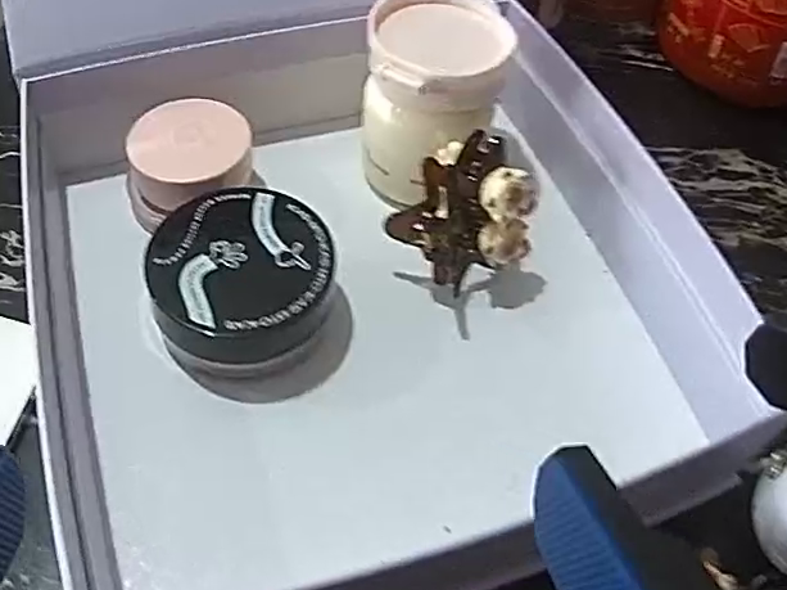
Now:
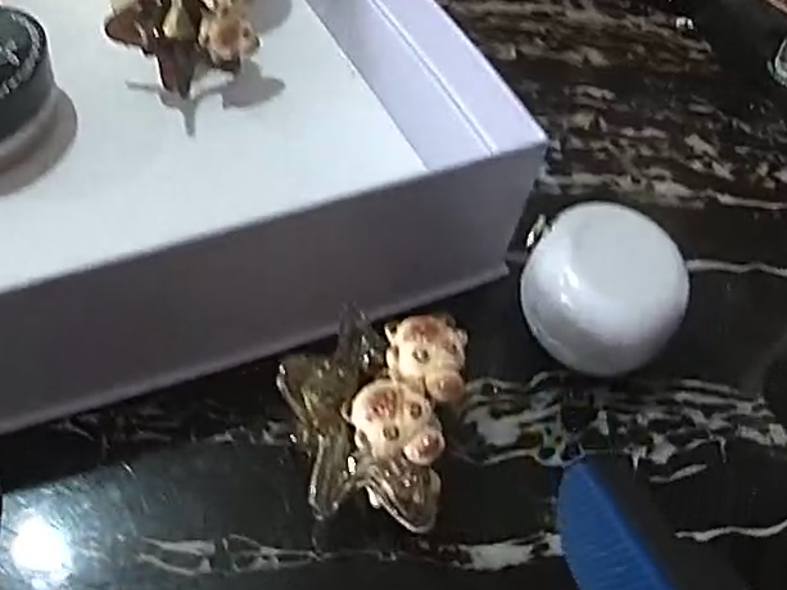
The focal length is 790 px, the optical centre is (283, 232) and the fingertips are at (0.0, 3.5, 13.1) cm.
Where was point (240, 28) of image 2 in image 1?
[520, 239]
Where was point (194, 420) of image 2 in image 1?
out of view
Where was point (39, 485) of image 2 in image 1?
out of view
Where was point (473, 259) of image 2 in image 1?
[719, 480]
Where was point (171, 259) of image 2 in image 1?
[493, 540]
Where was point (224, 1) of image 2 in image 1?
[510, 216]
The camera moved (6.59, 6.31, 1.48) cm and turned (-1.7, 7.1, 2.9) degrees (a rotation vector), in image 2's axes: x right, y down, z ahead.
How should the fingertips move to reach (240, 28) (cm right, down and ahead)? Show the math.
Same point in image 1: (520, 239)
Lens distortion: small
Corrected for the turn = (520, 239) rotated by (1.7, -7.1, -2.9) degrees = (416, 206)
Disparity in y = 206 - 28 = 178 px
Pixels from centre = 206 - 232 = -26 px
Depth = (focal length · move down - pixels from centre · move ahead) / disparity = (790 · 6.31 - (-26) · 1.48) / 178 = (4984.9 - (-38.48)) / 178 = 5023.38 / 178 = 28.2 cm
Right of the camera = (x - centre x) · depth / focal length = (240 - 283) · 28.2 / 790 = -1.5 cm
Down from the camera = (y - centre y) · depth / focal length = (28 - 232) · 28.2 / 790 = -7.3 cm
From the fingertips = (right, down, depth) - fingertips = (-1.5, -7.3, 28.2) - (0.0, 3.5, 13.1) = (-1.5, -10.8, 15.1) cm
Would closing now pinch that exact spot? no
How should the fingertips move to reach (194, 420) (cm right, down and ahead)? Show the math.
Same point in image 1: out of view, so can't triangulate
Estimated depth ≈ 21.4 cm
Right of the camera = (x - centre x) · depth / focal length = (194 - 283) · 21.4 / 790 = -2.4 cm
Down from the camera = (y - centre y) · depth / focal length = (420 - 232) · 21.4 / 790 = 5.1 cm
From the fingertips = (right, down, depth) - fingertips = (-2.4, 5.1, 21.4) - (0.0, 3.5, 13.1) = (-2.4, 1.6, 8.3) cm
Would closing now pinch that exact spot? no
